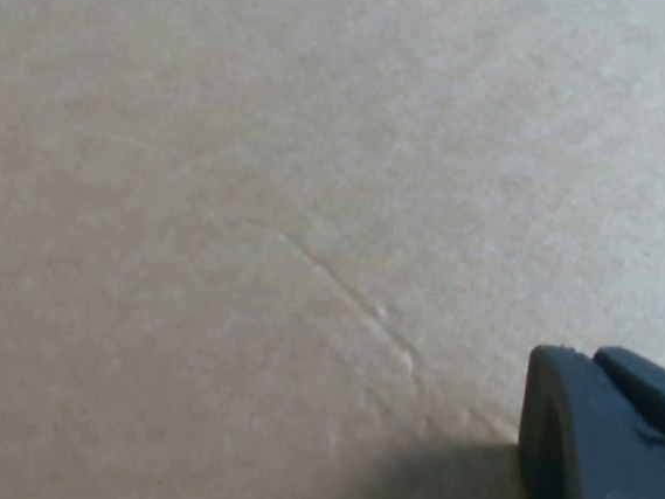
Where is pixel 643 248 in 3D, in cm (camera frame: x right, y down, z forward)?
(6.3, 0.0, 14.6)

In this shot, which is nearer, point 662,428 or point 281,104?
point 662,428

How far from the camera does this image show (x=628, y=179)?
6.16 inches

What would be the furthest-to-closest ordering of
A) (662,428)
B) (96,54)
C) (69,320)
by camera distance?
(96,54) → (69,320) → (662,428)

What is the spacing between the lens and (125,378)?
0.11 m

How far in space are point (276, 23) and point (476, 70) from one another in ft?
0.16

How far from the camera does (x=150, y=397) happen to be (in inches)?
4.46

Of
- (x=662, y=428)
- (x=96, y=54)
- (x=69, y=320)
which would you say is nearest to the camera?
(x=662, y=428)

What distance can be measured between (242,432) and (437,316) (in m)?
0.04

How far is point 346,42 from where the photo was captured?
166 millimetres

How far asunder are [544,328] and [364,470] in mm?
44

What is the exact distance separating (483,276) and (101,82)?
88 millimetres

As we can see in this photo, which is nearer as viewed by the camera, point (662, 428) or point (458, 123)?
point (662, 428)

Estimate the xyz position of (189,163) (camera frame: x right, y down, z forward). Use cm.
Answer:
(-2.8, -1.7, 14.0)

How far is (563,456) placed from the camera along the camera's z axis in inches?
3.43

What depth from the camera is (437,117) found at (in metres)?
0.16

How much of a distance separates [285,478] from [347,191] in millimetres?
58

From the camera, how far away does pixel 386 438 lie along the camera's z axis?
11.6cm

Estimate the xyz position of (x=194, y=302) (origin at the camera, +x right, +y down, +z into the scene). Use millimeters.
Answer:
(-24, 9, 123)

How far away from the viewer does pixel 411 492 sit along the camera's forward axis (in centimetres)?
11.2

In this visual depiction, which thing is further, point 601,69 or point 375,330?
point 601,69

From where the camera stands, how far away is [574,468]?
0.08 metres

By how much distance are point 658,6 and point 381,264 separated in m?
0.12
